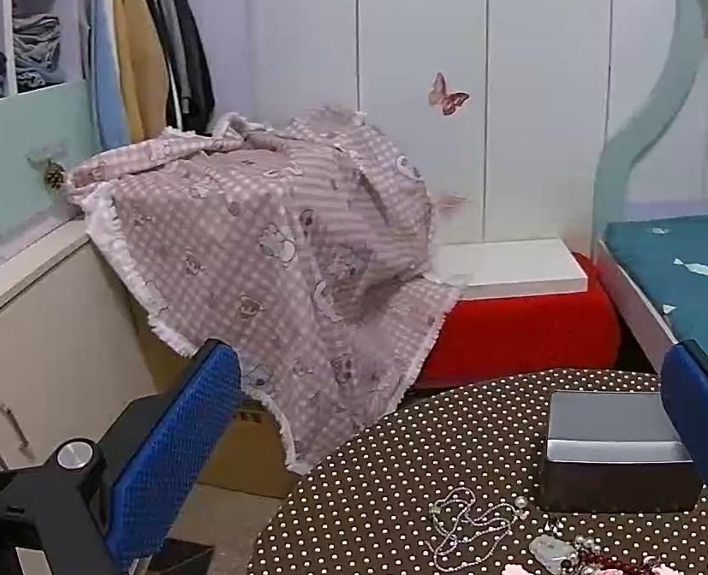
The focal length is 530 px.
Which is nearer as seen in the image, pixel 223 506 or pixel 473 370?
pixel 223 506

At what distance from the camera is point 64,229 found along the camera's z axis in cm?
99.7

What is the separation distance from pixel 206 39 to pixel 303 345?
101.1 cm

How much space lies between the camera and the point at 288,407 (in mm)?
1068

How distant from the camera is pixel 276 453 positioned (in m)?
1.22

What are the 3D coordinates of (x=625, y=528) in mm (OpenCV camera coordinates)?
(214, 216, 370)

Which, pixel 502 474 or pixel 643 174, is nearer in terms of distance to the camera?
pixel 502 474

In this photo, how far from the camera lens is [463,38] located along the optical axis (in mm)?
1419

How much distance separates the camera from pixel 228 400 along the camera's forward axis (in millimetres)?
116

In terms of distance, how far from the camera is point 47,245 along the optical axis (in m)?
0.92

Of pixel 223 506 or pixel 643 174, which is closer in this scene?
pixel 223 506

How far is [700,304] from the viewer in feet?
3.64

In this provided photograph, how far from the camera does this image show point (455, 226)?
1.70 m

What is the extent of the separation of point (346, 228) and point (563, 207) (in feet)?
2.92

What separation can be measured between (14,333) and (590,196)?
5.377ft

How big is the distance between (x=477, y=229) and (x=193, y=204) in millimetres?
1028

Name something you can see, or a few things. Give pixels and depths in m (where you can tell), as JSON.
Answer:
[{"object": "silver chain", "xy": [471, 518]}, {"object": "red ottoman", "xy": [520, 322], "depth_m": 1.427}, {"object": "open grey box", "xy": [612, 459], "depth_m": 0.365}, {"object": "round table", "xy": [379, 574], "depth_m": 0.380}, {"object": "pale pendant", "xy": [550, 548], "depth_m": 0.366}, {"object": "pink checked cloth", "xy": [278, 246], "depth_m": 0.949}]

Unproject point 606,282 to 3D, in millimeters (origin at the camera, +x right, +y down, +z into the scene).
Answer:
(793, 3, 1533)
